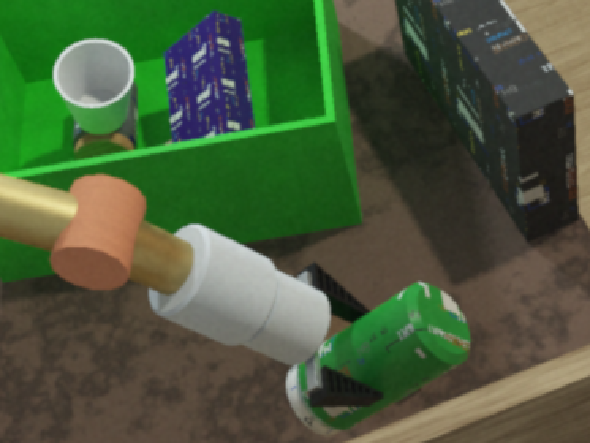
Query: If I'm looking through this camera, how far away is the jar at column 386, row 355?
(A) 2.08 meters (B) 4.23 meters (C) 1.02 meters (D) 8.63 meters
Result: C
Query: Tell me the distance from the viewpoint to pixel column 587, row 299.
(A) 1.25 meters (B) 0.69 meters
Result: A
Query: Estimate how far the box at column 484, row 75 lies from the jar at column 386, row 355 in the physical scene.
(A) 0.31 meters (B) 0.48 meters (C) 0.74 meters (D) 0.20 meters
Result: A
